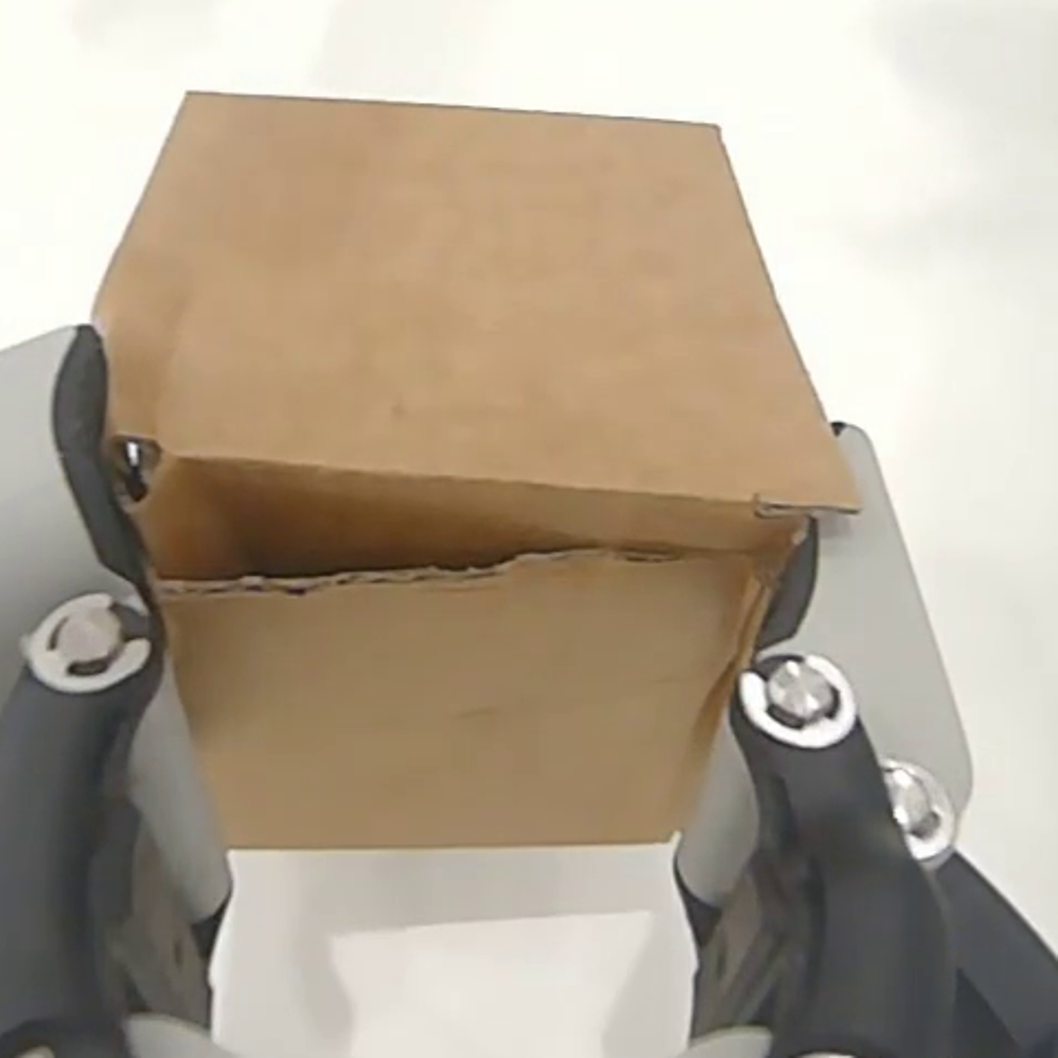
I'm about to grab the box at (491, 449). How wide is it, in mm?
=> The box at (491, 449) is roughly 70 mm across.
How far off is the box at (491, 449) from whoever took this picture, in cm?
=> In camera coordinates, the box at (491, 449) has a depth of 10.5 cm.
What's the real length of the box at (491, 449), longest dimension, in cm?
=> Lengthwise, the box at (491, 449) comes in at around 10.3 cm.
